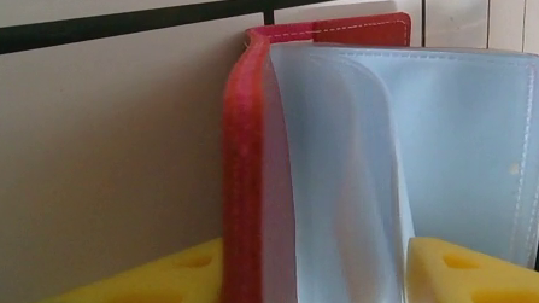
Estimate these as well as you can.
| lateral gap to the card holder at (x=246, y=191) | left: 0.012 m |
